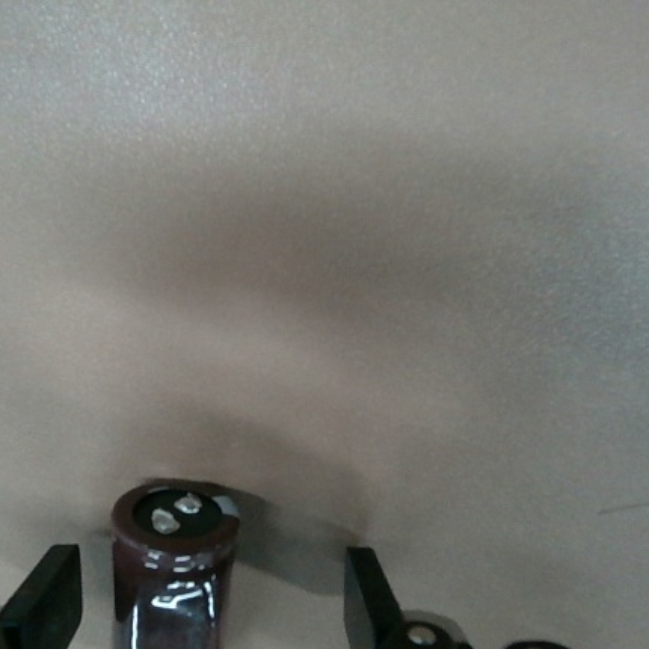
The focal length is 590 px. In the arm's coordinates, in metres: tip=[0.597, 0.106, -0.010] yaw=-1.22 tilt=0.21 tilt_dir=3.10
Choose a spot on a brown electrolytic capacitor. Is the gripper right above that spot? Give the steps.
Brown electrolytic capacitor: at (174, 527)
Spot straight below the gripper: (211, 589)
Gap right in the image ~ -0.003 m
Gap up in the image ~ 0.034 m
Image right, in the arm's axes = (cos(yaw), sin(yaw)) = (cos(-1.22), sin(-1.22)) = (0.344, -0.939)
Image up, in the arm's axes = (-sin(yaw), cos(yaw)) = (0.939, 0.344)
Move = gap right * image right + gap up * image up = -0.003 * (0.344, -0.939) + 0.034 * (0.939, 0.344) = (0.031, 0.015) m
Goal = tip + move = (0.597, 0.106) + (0.031, 0.015) = (0.628, 0.121) m
Distance to move = sqrt(0.031**2 + 0.015**2) = 0.034 m
Lined up (within 0.02 m)? 0.034 >= 0.02, so no
